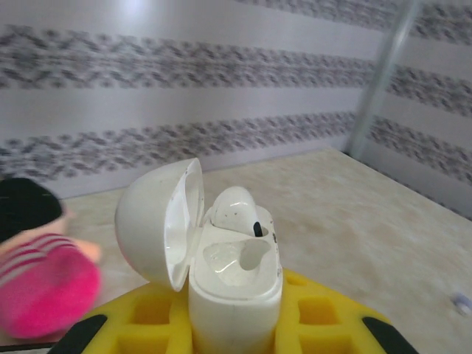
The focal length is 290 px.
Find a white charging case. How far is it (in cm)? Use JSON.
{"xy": [236, 296], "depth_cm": 5.5}
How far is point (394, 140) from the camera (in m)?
0.76
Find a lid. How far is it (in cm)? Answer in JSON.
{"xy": [158, 222], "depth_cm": 5.8}
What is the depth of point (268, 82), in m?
0.57
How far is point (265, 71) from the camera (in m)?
0.55
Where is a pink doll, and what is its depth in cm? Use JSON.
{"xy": [37, 273], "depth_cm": 25.2}
